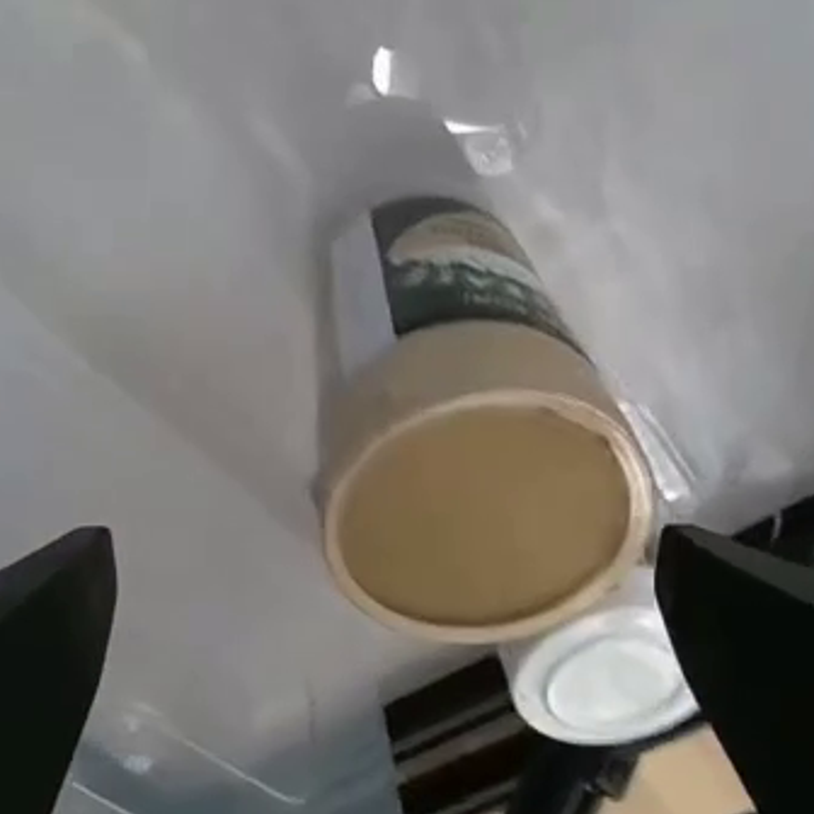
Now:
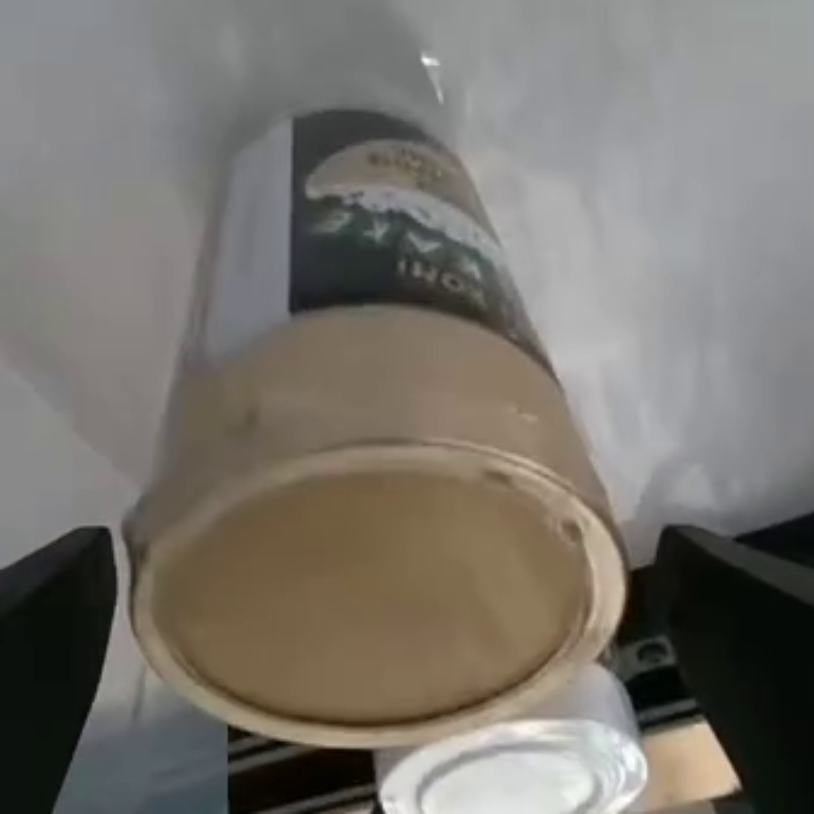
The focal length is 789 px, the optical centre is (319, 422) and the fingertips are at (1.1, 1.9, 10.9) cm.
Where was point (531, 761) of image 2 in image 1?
[626, 649]
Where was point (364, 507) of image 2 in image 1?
[466, 438]
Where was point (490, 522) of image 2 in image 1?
[549, 440]
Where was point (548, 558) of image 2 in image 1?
[593, 463]
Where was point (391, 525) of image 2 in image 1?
[484, 449]
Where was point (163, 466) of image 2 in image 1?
[324, 452]
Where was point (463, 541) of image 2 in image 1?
[533, 455]
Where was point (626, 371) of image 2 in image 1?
[677, 366]
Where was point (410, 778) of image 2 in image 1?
[535, 677]
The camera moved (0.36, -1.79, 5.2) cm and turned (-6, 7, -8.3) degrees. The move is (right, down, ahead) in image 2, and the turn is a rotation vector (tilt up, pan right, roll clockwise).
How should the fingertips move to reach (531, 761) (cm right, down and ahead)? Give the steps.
In image 1: (626, 649)
Lens distortion: small
Corrected for the turn = (626, 649) rotated by (6, -7, 8.3) degrees = (486, 588)
Disparity in y = 588 - 761 = -173 px
Pixels from centre = 588 - 422 = 166 px
Depth = (focal length * move down - pixels from centre * move ahead) / disparity = (789 * (-1.79) - 166 * 5.2) / (-173) = (-1412.31 - 863.2) / (-173) = -2275.51 / (-173) = 13.2 cm
Right of the camera = (x - centre x) * depth / focal length = (531 - 319) * 13.2 / 789 = 3.5 cm
Down from the camera = (y - centre y) * depth / focal length = (761 - 422) * 13.2 / 789 = 5.7 cm
Offset = (right, down, depth) - fingertips = (3.5, 5.7, 13.2) - (1.1, 1.9, 10.9) = (2.4, 3.8, 2.3) cm
Between the fingers? no
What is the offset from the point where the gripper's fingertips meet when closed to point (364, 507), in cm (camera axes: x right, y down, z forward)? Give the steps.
In image 1: (466, 438)
Lens distortion: small
Corrected for the turn = (466, 438) rotated by (6, -7, 8.3) degrees = (371, 370)
Disparity in y = 370 - 507 = -137 px
Pixels from centre = 370 - 422 = -52 px
Depth = (focal length * move down - pixels from centre * move ahead) / disparity = (789 * (-1.79) - (-52) * 5.2) / (-137) = (-1412.31 - (-270.4)) / (-137) = -1141.91 / (-137) = 8.3 cm
Right of the camera = (x - centre x) * depth / focal length = (364 - 319) * 8.3 / 789 = 0.5 cm
Down from the camera = (y - centre y) * depth / focal length = (507 - 422) * 8.3 / 789 = 0.9 cm
Offset = (right, down, depth) - fingertips = (0.5, 0.9, 8.3) - (1.1, 1.9, 10.9) = (-0.6, -1.0, -2.6) cm
Between the fingers? maybe
